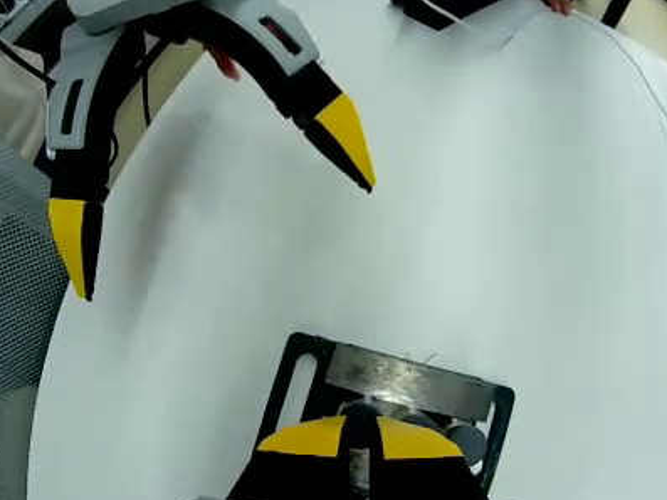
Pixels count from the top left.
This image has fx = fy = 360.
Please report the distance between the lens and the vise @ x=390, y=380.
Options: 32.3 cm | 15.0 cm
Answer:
15.0 cm
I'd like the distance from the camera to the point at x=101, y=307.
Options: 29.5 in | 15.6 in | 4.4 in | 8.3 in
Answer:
8.3 in
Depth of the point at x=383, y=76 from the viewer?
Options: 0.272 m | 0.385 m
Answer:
0.272 m
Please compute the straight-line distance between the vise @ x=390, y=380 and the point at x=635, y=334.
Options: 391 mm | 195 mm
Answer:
195 mm
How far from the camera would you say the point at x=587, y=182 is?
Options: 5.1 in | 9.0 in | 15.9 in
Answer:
9.0 in
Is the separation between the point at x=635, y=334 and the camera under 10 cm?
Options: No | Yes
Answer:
No
